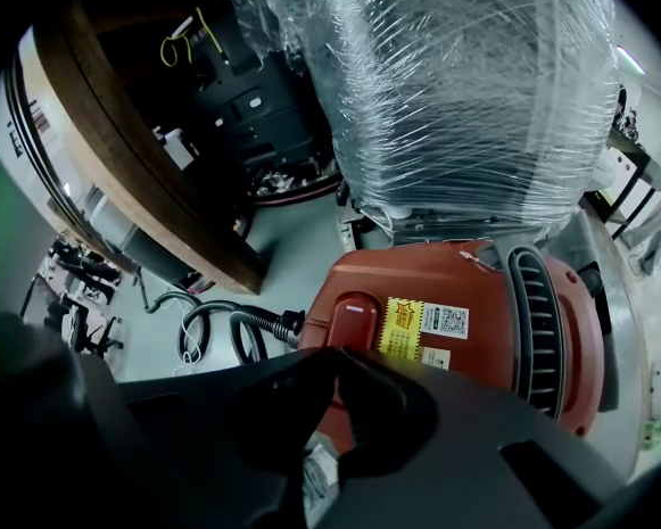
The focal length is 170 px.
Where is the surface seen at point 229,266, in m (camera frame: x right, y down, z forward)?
(-0.369, 0.009, 0.579)

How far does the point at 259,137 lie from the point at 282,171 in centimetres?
22.5

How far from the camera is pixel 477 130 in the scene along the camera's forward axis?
6.42 inches

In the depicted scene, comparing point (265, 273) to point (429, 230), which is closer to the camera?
point (429, 230)

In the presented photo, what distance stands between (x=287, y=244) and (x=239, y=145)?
0.597m

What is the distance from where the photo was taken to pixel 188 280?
76.0cm

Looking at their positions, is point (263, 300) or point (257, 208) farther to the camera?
point (257, 208)

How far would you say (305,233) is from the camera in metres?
0.847

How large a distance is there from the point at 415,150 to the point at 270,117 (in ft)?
2.460

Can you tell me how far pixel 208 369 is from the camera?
0.623 meters

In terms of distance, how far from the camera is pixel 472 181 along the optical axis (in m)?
0.232

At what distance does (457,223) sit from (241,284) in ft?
2.397

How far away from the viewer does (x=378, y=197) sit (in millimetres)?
315

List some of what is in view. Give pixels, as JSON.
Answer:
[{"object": "switch", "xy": [355, 313]}, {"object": "yellow label", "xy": [402, 329]}]

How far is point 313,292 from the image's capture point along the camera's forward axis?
26.55 inches

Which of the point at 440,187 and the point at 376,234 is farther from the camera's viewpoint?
the point at 376,234

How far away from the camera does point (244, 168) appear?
2.853 feet

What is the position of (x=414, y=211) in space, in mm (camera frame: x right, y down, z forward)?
(179, -114, 333)
